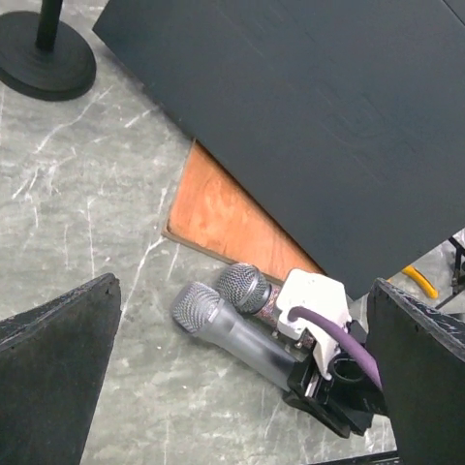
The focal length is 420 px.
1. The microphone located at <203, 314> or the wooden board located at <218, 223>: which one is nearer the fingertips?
Of the two candidates, the microphone located at <203, 314> and the wooden board located at <218, 223>, the one nearest the TCP is the microphone.
